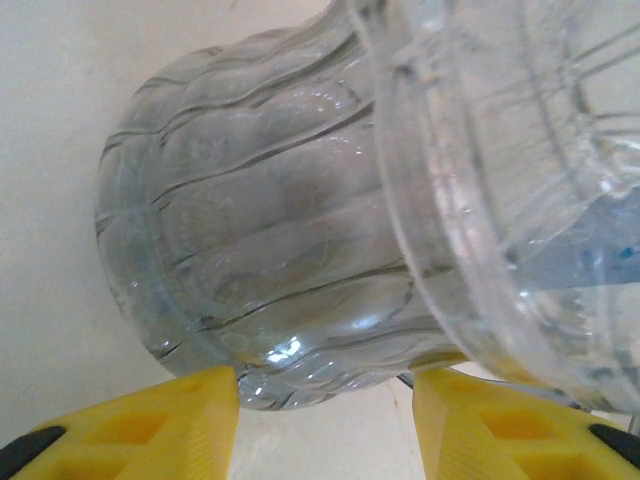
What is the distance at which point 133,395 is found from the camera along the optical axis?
2.95 inches

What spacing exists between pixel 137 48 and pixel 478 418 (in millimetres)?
133

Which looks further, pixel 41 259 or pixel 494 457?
pixel 41 259

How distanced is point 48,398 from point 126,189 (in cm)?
5.4

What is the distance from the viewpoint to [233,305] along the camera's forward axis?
88 mm

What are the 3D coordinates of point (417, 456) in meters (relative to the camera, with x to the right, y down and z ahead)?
(0.043, 0.097, 0.174)

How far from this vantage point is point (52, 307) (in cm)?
9.7

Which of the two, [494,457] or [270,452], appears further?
[270,452]

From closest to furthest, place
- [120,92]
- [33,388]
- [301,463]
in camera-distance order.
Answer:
[33,388] < [120,92] < [301,463]

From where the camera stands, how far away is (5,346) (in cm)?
9.0

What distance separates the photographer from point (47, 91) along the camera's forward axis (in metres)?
0.10

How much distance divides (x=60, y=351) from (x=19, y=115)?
6.0 centimetres

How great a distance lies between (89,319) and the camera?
101 millimetres

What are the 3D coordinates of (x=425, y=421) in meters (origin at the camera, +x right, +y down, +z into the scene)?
(0.023, 0.039, 0.084)

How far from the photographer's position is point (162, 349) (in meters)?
0.09

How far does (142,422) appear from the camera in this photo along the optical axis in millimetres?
71

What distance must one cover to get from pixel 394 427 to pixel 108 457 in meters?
0.14
